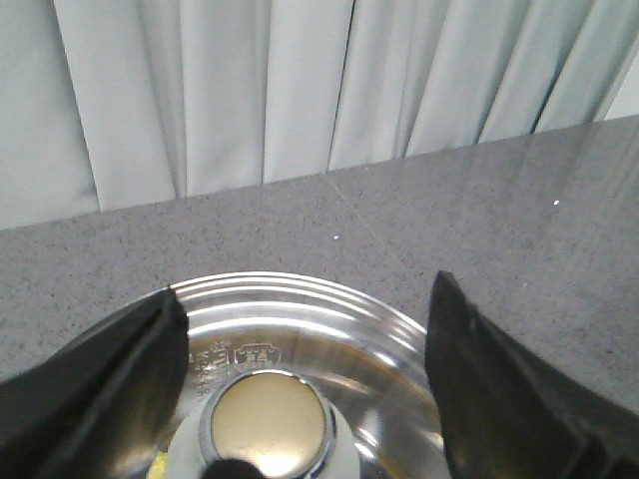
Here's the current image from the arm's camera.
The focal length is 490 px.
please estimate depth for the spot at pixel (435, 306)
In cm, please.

It's roughly 10.9 centimetres from the lens.

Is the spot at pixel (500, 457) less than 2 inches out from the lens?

No.

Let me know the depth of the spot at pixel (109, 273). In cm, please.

Maybe 46.7 centimetres.

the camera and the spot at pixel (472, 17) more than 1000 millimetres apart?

No.

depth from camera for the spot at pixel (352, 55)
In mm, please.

Estimated at 559 millimetres.

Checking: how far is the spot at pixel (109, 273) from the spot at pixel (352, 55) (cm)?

34.8 centimetres or so.

